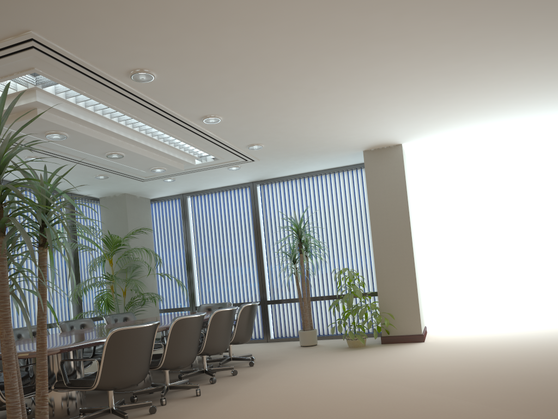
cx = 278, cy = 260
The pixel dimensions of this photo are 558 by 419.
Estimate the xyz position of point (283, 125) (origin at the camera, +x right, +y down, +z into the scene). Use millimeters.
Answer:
(51, -1682, 5998)

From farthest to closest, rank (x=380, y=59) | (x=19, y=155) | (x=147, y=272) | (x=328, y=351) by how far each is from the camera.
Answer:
1. (x=147, y=272)
2. (x=328, y=351)
3. (x=19, y=155)
4. (x=380, y=59)

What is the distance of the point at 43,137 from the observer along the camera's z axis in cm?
508

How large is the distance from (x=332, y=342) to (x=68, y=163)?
4.94 metres

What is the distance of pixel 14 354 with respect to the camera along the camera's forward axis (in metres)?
2.06

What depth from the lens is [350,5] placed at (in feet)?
11.4

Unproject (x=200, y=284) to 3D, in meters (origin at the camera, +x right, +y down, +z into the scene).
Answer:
(-1.57, 0.47, 9.56)

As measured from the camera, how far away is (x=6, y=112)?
2052 millimetres

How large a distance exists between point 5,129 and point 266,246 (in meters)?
4.94

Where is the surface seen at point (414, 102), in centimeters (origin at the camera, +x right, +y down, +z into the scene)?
(159, -184, 562)

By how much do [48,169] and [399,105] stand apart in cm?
496

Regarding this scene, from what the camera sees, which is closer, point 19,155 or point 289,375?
point 289,375

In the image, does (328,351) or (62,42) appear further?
(328,351)

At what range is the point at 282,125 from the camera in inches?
236

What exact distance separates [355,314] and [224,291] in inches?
111

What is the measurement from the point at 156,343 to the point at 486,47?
4171 millimetres

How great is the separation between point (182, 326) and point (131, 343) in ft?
2.61

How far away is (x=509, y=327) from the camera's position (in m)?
8.03

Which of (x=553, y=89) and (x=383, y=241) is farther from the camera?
(x=383, y=241)

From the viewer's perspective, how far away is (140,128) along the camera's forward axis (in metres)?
5.72

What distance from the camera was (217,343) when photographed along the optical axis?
5679 millimetres

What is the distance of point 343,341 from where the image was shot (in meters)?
8.20

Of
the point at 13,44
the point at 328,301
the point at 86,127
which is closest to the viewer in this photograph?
the point at 13,44
